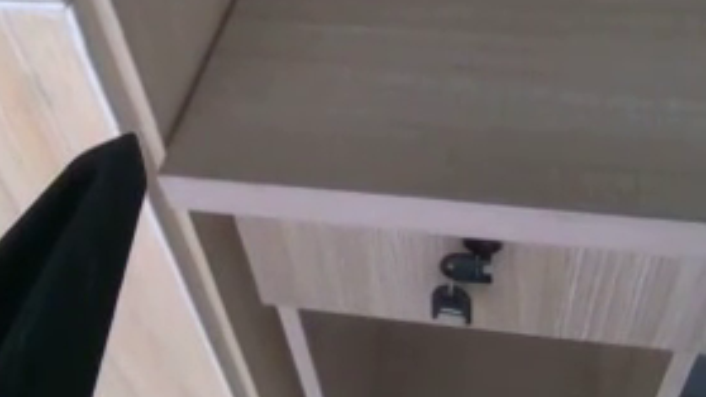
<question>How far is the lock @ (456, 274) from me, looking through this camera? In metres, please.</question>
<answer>0.456 meters</answer>
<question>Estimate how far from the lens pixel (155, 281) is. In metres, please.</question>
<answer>0.531 meters</answer>
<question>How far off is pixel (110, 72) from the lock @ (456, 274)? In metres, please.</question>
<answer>0.209 meters</answer>
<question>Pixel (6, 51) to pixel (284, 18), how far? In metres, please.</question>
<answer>0.177 meters</answer>
